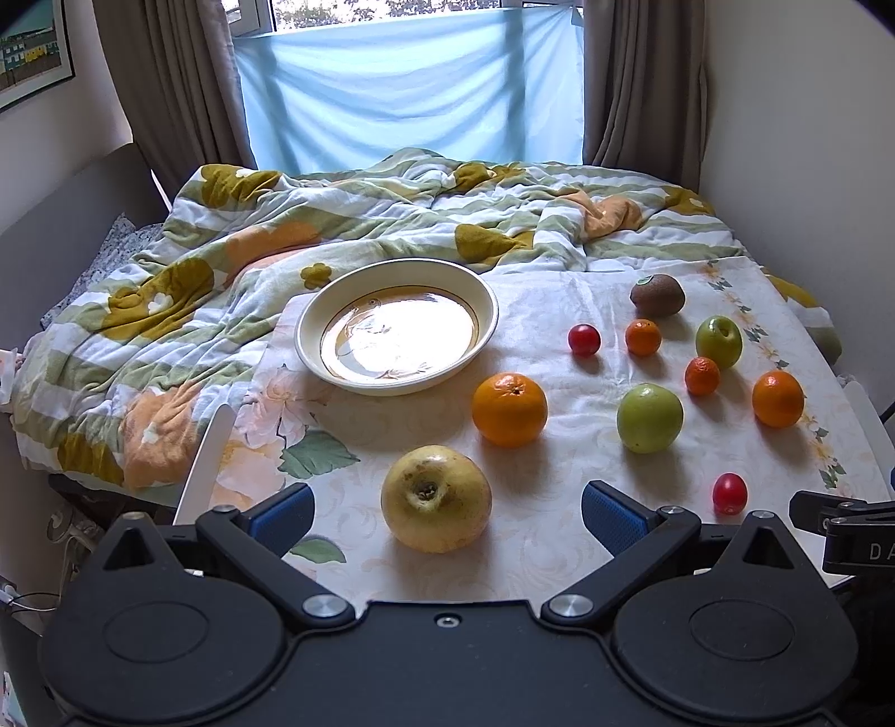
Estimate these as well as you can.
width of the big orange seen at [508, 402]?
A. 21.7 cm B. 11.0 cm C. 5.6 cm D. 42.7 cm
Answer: C. 5.6 cm
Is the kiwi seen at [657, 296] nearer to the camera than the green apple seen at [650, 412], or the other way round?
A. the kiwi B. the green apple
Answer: B. the green apple
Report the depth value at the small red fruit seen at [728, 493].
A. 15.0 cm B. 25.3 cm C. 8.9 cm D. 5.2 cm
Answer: B. 25.3 cm
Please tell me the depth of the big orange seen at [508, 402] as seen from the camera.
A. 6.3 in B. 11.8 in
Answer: B. 11.8 in
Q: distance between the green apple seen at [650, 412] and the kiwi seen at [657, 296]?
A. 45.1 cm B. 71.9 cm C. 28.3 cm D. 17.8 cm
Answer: D. 17.8 cm
